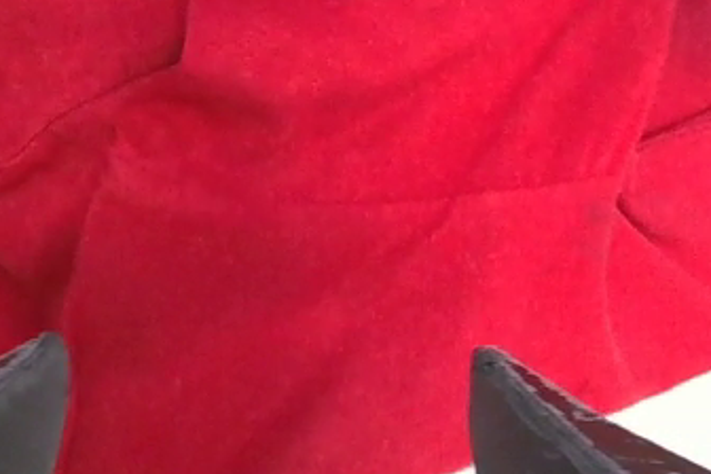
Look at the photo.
What's the distance between the gripper's fingertips and the red cloth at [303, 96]?
a) 76 millimeters
b) 123 millimeters
b)
